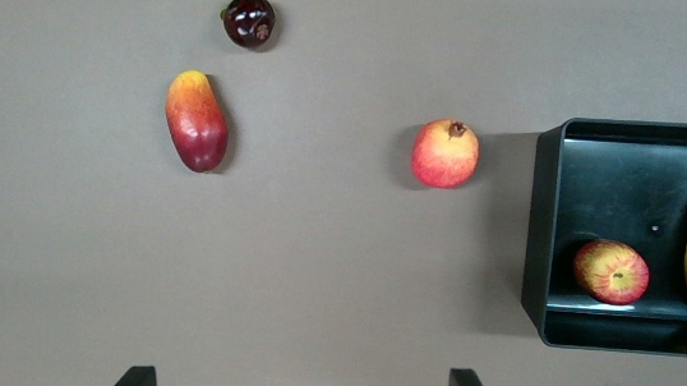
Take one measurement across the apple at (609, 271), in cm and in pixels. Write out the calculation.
True span ~ 6.9 cm
Edges: (604, 301), (616, 241)
Span in pixels = sqrt((616 - 604)**2 + (301 - 241)**2) = 61 px
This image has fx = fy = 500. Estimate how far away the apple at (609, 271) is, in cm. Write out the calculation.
Distance from the camera = focal length * true span / span in pixels = 500 * 6.9 / 61 = 56.6 cm
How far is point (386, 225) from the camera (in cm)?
62.6
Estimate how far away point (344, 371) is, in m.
0.651
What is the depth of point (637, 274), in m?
0.545
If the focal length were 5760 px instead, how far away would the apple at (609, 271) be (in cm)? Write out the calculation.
Distance from the camera = focal length * true span / span in pixels = 5760 * 6.9 / 61 = 651.5 cm
